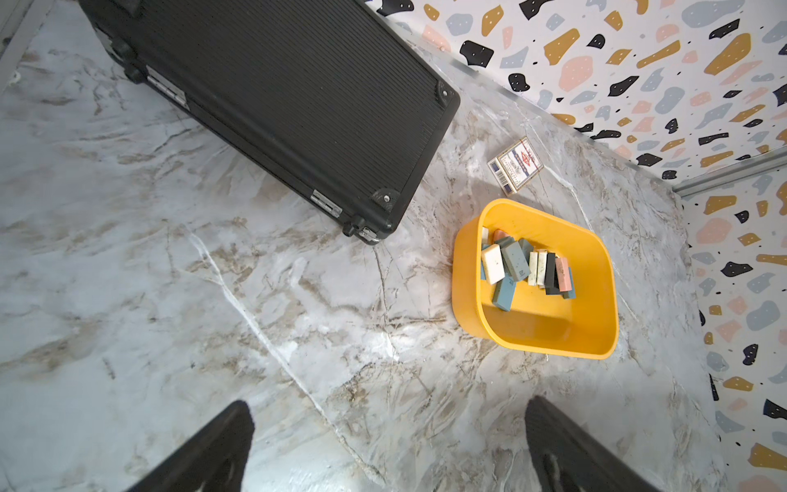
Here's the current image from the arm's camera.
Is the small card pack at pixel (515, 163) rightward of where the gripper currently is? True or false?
True.
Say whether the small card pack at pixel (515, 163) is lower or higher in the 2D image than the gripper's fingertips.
The small card pack at pixel (515, 163) is higher in the 2D image.
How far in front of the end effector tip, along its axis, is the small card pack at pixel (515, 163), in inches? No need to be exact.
15 inches along the approach axis.
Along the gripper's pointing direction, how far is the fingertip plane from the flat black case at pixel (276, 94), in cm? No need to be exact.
Around 22 centimetres to go.
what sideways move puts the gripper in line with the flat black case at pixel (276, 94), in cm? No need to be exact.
That's 10 centimetres to the left.
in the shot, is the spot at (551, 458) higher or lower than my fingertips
In the shot, the spot at (551, 458) appears lower than the fingertips.
